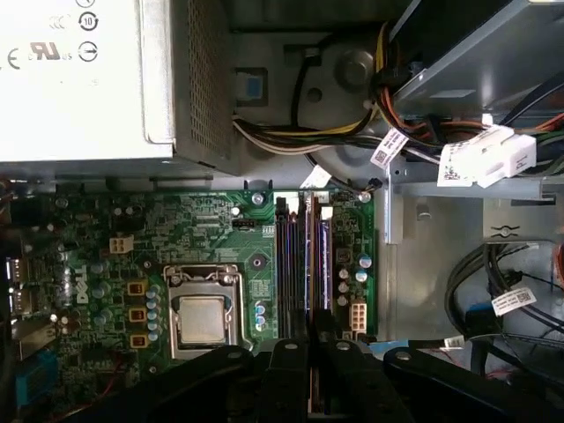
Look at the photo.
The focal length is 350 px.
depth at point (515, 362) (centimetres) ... 24
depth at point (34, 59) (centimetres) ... 9
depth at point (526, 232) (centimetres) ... 20
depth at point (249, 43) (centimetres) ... 24
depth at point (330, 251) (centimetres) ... 22
